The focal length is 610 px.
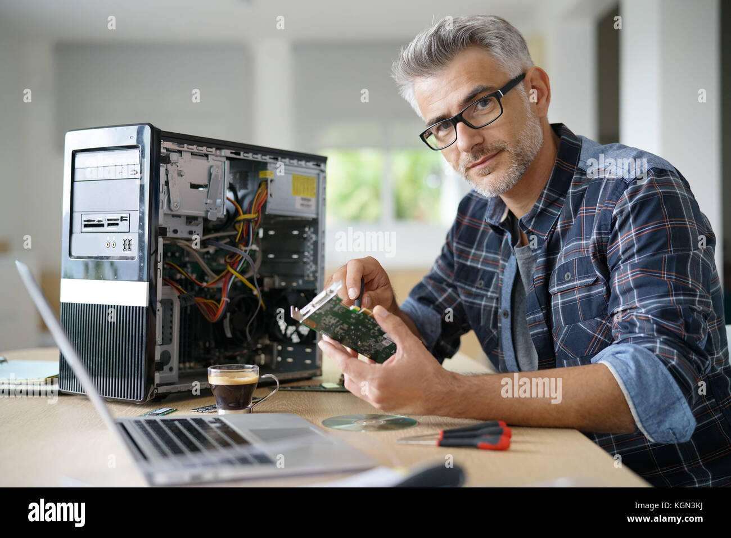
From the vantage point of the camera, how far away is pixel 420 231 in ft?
21.7

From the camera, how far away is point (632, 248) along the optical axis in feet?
3.44

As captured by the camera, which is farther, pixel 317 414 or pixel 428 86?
pixel 428 86

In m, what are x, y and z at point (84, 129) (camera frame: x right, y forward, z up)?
(-0.54, 1.18, 0.27)

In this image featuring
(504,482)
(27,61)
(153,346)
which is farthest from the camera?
(27,61)

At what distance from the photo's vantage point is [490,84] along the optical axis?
1.32 metres

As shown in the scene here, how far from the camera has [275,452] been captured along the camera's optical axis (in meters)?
0.76

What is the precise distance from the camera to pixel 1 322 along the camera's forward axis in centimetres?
503

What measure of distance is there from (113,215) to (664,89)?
320 centimetres

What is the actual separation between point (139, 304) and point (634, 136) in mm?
3424

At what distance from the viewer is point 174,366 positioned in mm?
1141

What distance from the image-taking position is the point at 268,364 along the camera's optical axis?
1391mm

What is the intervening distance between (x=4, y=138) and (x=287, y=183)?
5.88m

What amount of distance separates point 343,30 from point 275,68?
839mm

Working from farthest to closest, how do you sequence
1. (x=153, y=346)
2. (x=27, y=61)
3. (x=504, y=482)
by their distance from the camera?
(x=27, y=61), (x=153, y=346), (x=504, y=482)

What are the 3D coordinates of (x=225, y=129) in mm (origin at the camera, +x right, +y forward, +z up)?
(-1488, 6480, 1479)

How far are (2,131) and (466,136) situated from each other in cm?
613

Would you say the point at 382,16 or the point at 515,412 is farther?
the point at 382,16

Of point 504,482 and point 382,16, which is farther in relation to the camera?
point 382,16

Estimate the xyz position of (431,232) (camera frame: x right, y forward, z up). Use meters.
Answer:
(0.72, 6.64, 0.40)

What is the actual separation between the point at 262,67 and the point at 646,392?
6.16 meters

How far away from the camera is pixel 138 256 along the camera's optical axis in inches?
42.6

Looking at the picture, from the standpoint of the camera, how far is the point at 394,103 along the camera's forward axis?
6.45 meters
